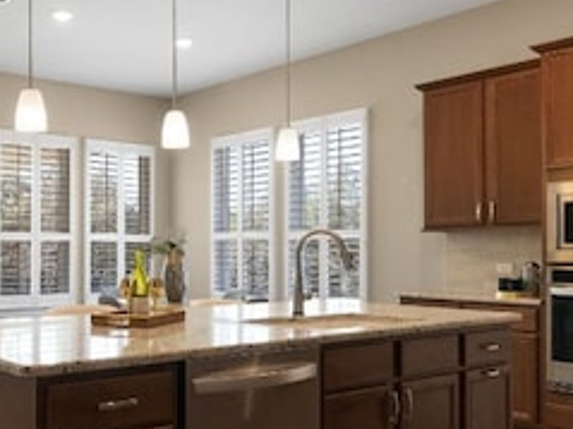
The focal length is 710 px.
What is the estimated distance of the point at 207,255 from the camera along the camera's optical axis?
742cm

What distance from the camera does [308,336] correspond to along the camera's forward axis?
8.11ft

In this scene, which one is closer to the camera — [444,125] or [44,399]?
[44,399]

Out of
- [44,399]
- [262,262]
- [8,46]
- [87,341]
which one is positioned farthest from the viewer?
[262,262]

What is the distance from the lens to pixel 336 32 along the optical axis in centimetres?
592

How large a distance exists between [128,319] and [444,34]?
3.98 m

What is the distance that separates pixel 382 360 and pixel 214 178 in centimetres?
485

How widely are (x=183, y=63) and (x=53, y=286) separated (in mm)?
2520

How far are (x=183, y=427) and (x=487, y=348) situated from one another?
1.70 metres

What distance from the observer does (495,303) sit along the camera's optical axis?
4.79 meters

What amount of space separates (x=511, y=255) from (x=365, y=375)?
286 cm

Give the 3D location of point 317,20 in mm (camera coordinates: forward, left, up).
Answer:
(5584, -185, 1451)

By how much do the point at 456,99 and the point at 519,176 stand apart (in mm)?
708

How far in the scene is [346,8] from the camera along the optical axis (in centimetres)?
537

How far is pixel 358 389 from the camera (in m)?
2.65

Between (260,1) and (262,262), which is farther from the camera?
(262,262)

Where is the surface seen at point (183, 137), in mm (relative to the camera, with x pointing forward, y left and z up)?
(3575, 534, 385)

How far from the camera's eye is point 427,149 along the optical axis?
540cm

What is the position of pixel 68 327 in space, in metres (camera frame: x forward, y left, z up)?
(2.64, 0.85, -0.44)

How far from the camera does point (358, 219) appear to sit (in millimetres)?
6132

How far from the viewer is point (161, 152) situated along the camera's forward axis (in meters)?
7.92

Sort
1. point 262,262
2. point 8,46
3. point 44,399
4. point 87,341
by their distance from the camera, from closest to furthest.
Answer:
point 44,399 < point 87,341 < point 8,46 < point 262,262

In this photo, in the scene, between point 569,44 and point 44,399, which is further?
point 569,44
